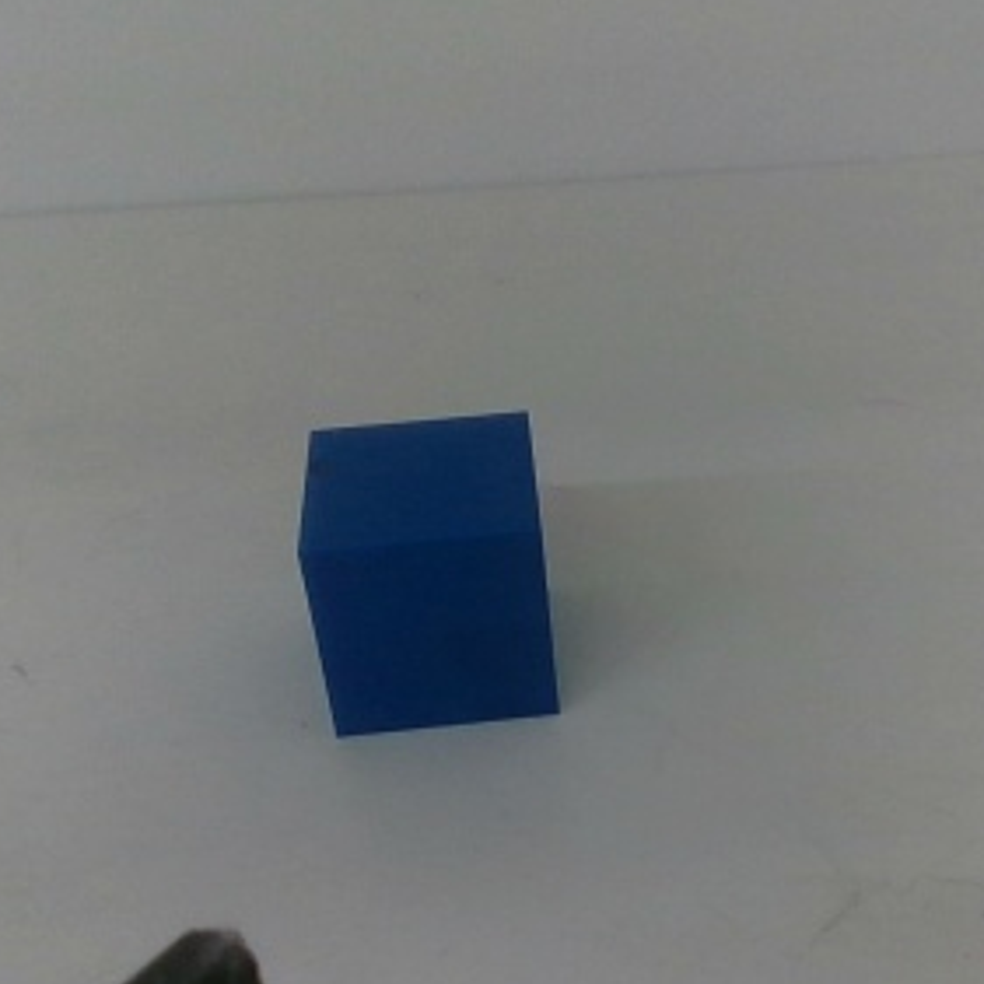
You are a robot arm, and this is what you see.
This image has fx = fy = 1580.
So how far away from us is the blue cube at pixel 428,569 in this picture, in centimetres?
About 32.9 centimetres.
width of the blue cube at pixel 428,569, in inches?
About 2.0 inches.
